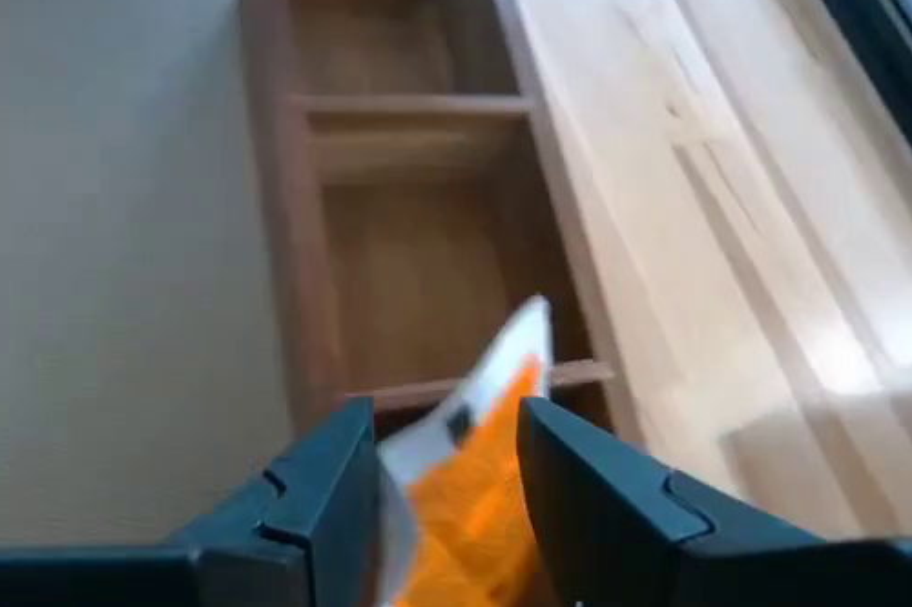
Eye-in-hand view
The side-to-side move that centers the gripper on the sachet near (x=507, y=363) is 1.2 centimeters to the right.
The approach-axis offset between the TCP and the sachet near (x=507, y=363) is 1.4 centimeters.
